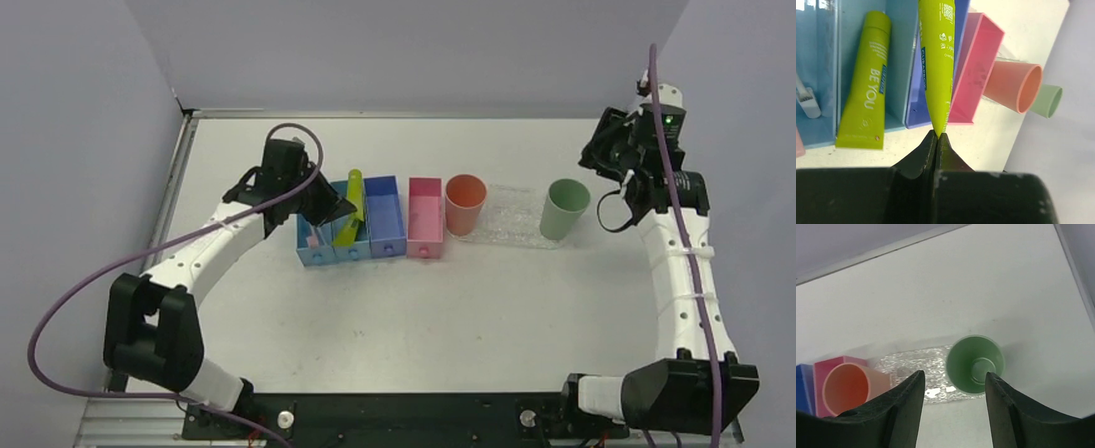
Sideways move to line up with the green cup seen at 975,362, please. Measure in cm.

right by 3.8

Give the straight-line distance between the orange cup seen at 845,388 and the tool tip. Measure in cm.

30.6

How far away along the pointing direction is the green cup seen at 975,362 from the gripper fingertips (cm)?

17.2

